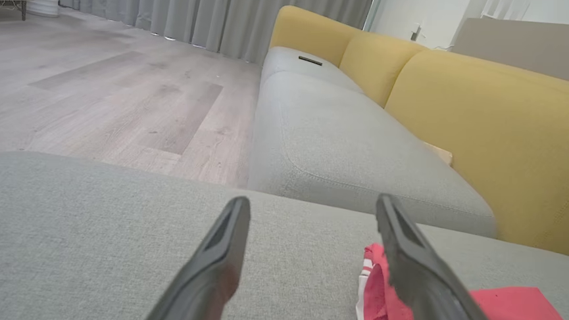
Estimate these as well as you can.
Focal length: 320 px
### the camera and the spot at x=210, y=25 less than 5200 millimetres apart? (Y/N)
Y

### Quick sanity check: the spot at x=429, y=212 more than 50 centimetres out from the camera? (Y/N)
Y

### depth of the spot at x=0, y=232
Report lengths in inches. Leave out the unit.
10.4

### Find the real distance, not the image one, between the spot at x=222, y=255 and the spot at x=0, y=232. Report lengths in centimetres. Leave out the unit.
28.3

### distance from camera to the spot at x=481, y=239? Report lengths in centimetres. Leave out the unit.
49.5

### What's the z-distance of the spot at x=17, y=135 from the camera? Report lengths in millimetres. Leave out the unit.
1069

